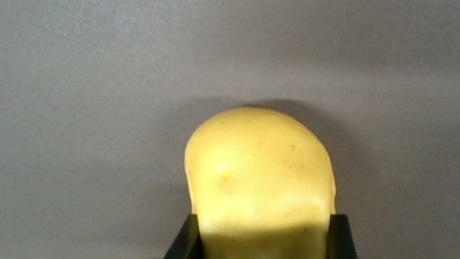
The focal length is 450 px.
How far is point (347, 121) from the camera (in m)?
0.172
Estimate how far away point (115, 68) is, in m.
0.168
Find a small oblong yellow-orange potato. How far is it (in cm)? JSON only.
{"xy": [259, 200], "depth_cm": 13.7}
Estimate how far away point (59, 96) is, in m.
0.170
